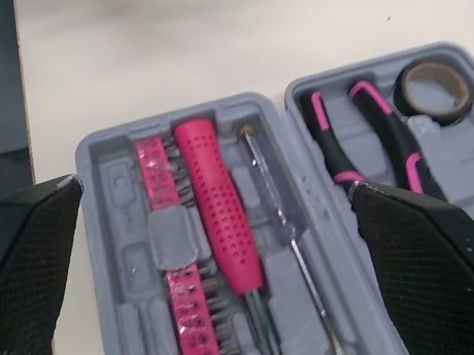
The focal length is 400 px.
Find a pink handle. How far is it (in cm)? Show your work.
Location: (221, 208)
Edge pixels: (190, 121), (249, 290)
Size in pixels = √((249 - 190)² + (290 - 121)²) = 179 px
Physical size ≈ 10.0 cm
Distance = focal length · physical size / size in pixels = 400 · 10.0 / 179 = 22.3 cm
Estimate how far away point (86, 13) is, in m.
0.32
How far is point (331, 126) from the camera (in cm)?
22.5
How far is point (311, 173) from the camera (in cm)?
21.3
